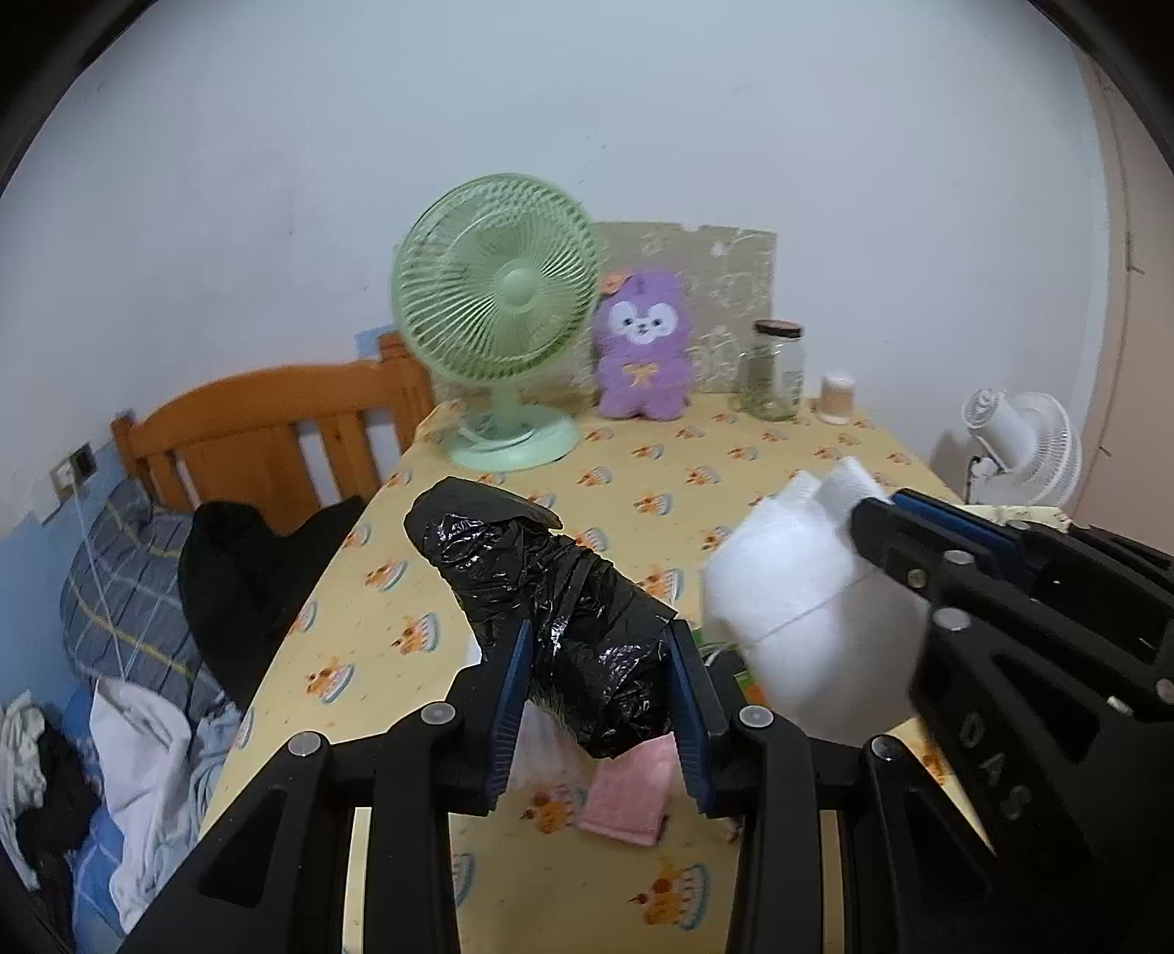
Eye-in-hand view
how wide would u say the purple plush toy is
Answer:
about 124 millimetres
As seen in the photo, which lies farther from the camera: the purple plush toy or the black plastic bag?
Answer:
the purple plush toy
